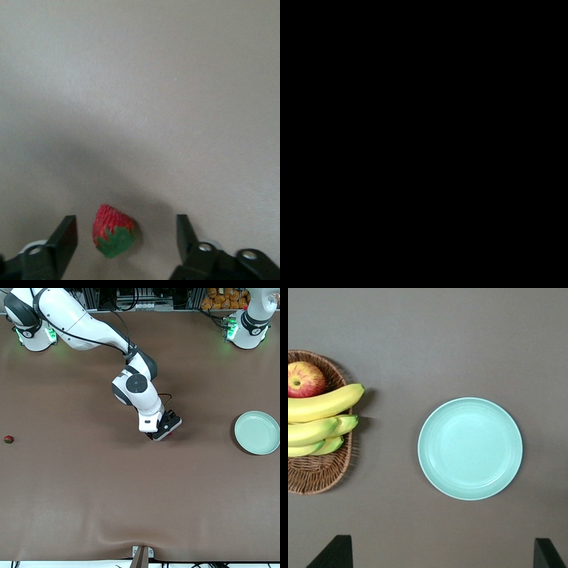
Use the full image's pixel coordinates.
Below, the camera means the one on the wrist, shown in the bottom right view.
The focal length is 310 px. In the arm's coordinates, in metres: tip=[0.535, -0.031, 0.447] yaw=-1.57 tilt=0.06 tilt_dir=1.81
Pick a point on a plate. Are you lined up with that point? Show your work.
Plate: at (469, 449)
Going straight down, the gripper lands at: (470, 446)
Error right in the picture: about -0.002 m
Error up in the picture: about -0.006 m
Picture right, in the arm's axes = (cos(yaw), sin(yaw)) = (cos(-1.57), sin(-1.57)) = (0.001, -1.000)
Picture up, in the arm's axes = (-sin(yaw), cos(yaw)) = (1.000, 0.001)
Move = error right * picture right + error up * picture up = -0.002 * (0.001, -1.000) + (-0.006) * (1.000, 0.001) = (-0.006, 0.002) m
New position = tip + move = (0.535, -0.031) + (-0.006, 0.002) = (0.529, -0.029) m
Length of the move = sqrt((-0.006)^2 + 0.002^2) = 0.006 m
Lined up (within 0.02 m)? 0.006 < 0.02, so yes
